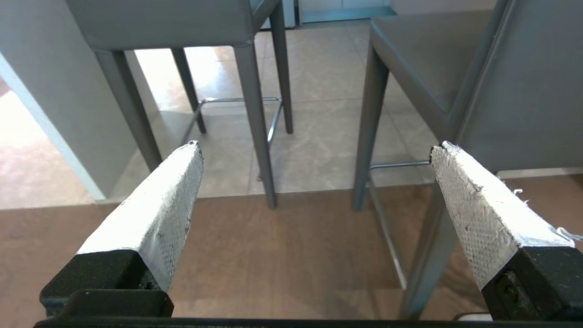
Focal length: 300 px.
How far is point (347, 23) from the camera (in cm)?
219.7
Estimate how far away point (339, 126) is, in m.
1.256
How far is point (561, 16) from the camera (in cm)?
19.9
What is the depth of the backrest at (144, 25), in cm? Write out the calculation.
Real size ≈ 36.2 cm
Opposite edges: (78, 25), (251, 25)
Size in the image = 251 - 78 = 173 px
Distance = focal length × real size / size in the image = 300 × 36.2 / 173 = 62.8 cm
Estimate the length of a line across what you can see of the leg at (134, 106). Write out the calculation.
Real size ≈ 5.3 cm
Opposite edges: (122, 112), (142, 103)
Size in the image = √((142 - 122)² + (112 - 103)²) = 22 px
